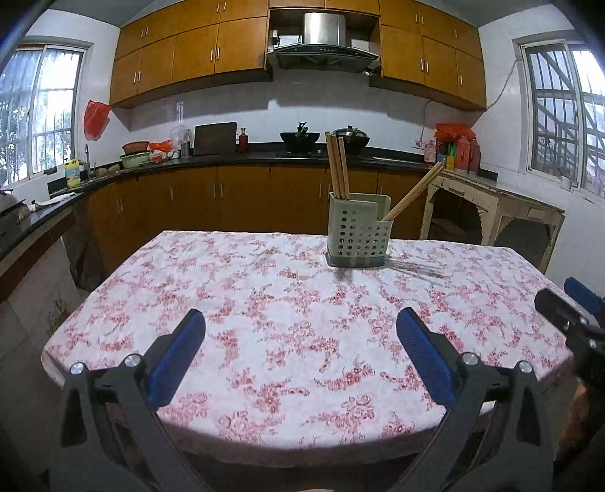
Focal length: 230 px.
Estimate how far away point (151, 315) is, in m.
0.307
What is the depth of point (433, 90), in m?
1.398
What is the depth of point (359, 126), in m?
1.868
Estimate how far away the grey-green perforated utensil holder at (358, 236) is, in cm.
48.5
